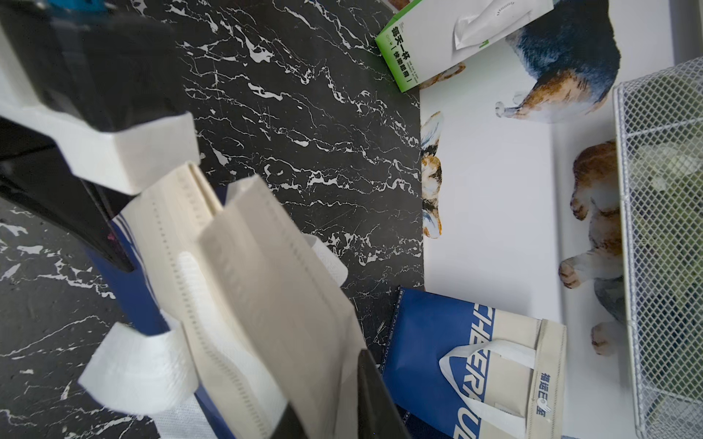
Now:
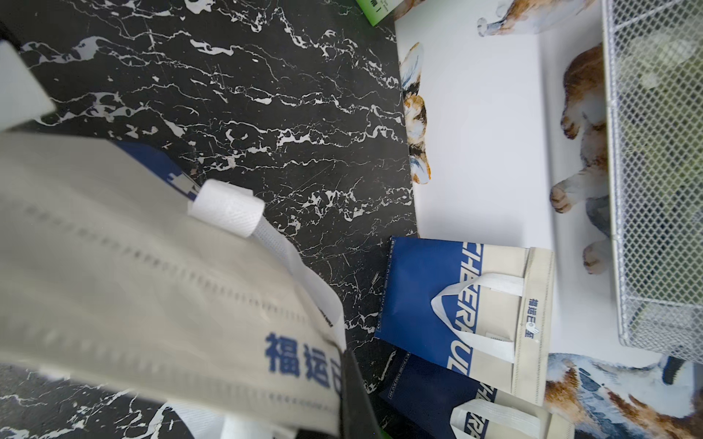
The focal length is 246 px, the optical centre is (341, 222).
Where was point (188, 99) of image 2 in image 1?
[237, 133]
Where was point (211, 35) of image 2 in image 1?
[266, 81]
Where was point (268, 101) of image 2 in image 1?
[305, 144]
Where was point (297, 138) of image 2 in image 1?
[325, 180]
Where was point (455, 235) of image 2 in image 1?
[463, 293]
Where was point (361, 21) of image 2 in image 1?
[392, 87]
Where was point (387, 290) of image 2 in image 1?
[391, 342]
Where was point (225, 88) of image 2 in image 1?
[270, 127]
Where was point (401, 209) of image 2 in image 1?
[411, 259]
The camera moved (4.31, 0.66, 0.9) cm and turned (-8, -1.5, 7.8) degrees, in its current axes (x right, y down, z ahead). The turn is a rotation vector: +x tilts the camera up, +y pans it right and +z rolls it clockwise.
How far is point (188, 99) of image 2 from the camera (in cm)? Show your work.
Match in image 1: (237, 133)
Lens distortion: small, but non-square pixels can throw off triangulation
Depth by eye ≈ 30.8 cm
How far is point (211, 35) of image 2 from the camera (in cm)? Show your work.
Match in image 1: (266, 81)
Lens distortion: small, but non-square pixels can throw off triangulation
Depth by eye ≈ 32.6 cm
